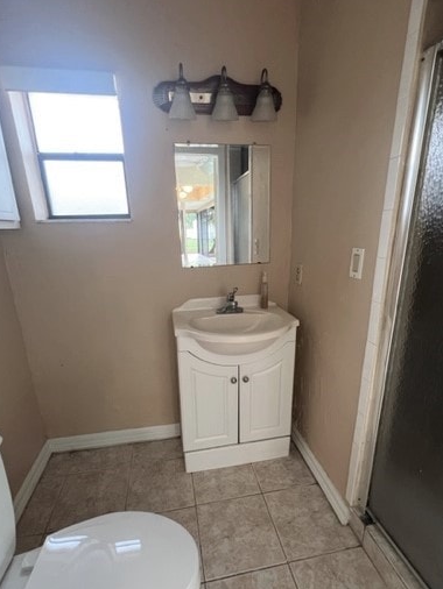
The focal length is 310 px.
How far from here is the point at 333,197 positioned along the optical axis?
1375 millimetres

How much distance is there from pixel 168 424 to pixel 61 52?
200cm

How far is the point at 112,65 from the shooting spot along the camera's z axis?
1.52m

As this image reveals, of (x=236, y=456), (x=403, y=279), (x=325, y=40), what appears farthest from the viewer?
(x=236, y=456)

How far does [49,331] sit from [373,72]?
185cm

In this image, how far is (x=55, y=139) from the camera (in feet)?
5.41

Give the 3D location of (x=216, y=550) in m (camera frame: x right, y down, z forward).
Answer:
(-0.02, 1.09, 1.21)

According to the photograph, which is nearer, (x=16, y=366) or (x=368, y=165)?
(x=368, y=165)

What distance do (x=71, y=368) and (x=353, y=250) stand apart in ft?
5.27

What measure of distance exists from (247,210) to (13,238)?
1217mm

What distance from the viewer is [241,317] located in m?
1.70

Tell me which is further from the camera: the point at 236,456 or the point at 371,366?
the point at 236,456

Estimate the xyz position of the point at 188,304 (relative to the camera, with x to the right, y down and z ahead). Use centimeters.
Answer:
(-19, 7, 180)

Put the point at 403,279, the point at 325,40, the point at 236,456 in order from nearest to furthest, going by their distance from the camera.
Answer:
1. the point at 403,279
2. the point at 325,40
3. the point at 236,456

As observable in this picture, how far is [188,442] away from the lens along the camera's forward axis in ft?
5.24

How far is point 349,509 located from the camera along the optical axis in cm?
129

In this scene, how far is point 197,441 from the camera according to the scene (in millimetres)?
1604

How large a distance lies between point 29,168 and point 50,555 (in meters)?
1.61

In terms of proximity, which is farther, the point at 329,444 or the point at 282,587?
the point at 329,444

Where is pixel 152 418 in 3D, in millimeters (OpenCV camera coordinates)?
(-441, 803, 1901)

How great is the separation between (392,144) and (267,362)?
104 cm

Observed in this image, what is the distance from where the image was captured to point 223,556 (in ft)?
3.87

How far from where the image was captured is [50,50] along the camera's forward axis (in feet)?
4.81
